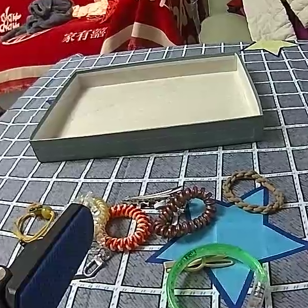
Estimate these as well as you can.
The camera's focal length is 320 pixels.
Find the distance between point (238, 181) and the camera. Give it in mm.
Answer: 315 mm
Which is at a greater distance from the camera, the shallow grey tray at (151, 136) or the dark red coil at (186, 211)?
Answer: the shallow grey tray
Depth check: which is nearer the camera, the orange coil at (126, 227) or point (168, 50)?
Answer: the orange coil at (126, 227)
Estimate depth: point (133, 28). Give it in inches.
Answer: 43.0 in
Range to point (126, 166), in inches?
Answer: 14.5 in
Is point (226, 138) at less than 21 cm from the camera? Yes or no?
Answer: no
